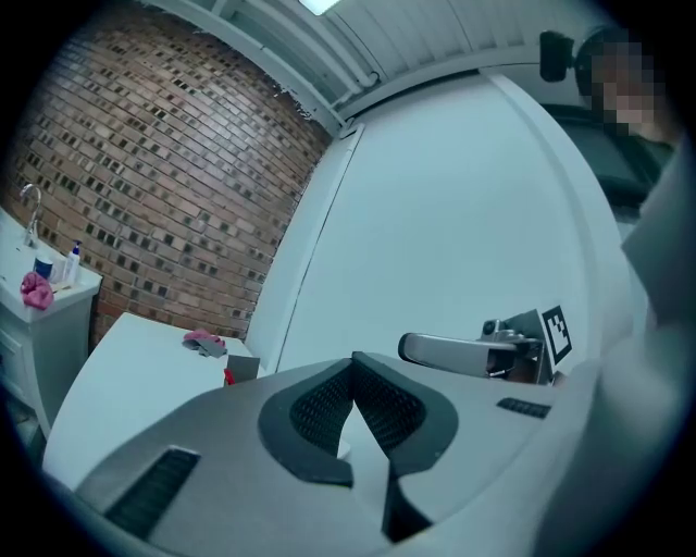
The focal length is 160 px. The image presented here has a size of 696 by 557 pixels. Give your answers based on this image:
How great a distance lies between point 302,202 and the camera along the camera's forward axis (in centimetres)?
105.4

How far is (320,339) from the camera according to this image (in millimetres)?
541

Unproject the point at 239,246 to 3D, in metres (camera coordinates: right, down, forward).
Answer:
(-0.634, -0.184, 0.832)

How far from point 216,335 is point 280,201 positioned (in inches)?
36.17

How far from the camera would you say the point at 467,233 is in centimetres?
38.4

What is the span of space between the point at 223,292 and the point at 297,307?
49.1 cm

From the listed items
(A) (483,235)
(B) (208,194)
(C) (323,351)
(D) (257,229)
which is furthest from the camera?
(D) (257,229)

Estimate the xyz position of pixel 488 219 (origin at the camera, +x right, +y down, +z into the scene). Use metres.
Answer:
(0.378, -0.162, 0.355)

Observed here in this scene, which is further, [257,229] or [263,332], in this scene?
[257,229]

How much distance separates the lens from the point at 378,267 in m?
0.515

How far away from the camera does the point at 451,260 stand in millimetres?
389

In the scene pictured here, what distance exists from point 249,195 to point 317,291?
0.753 m

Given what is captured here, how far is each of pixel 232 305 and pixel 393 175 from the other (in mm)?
1064

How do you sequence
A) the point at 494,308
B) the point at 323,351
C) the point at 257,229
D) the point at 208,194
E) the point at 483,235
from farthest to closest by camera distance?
the point at 257,229 → the point at 208,194 → the point at 323,351 → the point at 483,235 → the point at 494,308

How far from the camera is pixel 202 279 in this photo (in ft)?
2.249

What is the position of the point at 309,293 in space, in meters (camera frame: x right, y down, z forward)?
(-0.167, 0.061, 0.661)

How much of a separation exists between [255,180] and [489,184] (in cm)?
116.8

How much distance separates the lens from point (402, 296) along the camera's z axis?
436mm

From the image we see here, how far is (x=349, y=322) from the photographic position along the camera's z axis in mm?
502

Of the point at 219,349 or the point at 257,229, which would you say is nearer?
the point at 219,349

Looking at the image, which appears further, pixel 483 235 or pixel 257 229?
pixel 257 229

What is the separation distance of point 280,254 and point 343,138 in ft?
3.700

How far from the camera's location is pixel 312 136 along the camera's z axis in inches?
44.38
